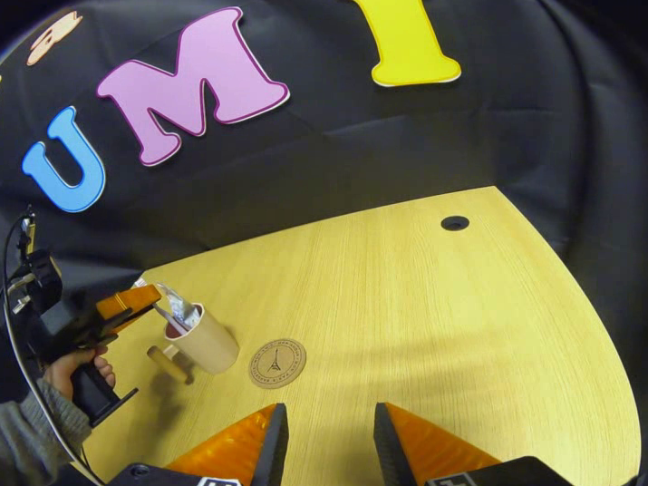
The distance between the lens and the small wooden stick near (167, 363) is 0.341 m.
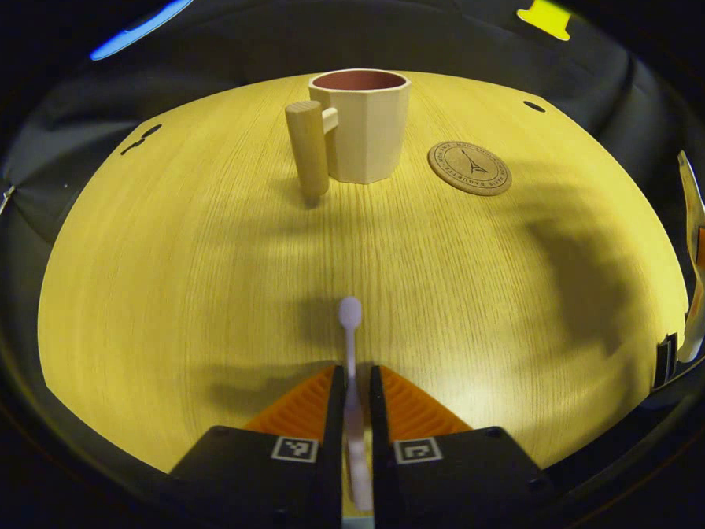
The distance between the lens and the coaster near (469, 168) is 0.221 m.
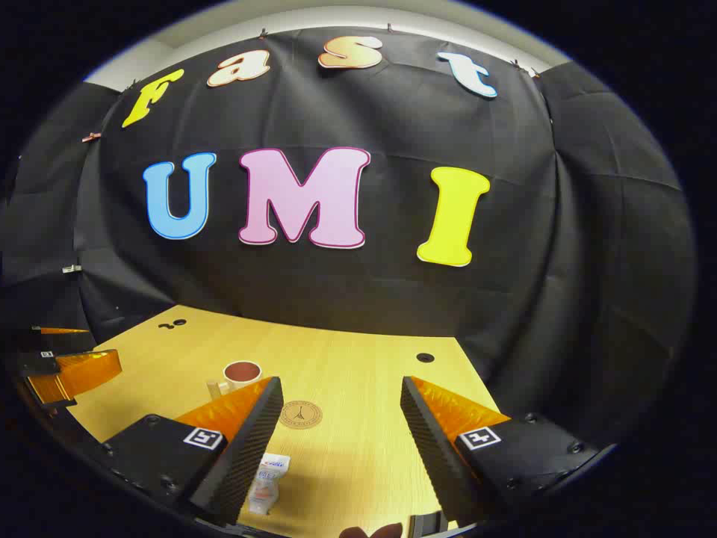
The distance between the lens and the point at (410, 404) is 0.116 m.
